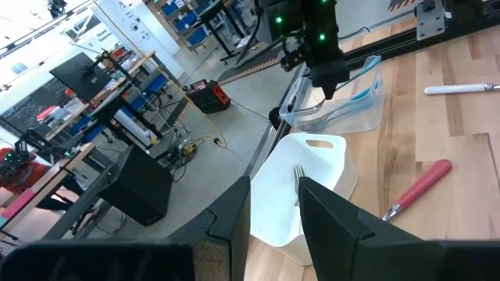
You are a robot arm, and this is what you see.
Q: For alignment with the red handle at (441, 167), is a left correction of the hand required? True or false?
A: False.
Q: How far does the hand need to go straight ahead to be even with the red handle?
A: 8.6 in.
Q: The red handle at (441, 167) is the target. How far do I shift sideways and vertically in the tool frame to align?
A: 9.9 in right and 3.7 in down.
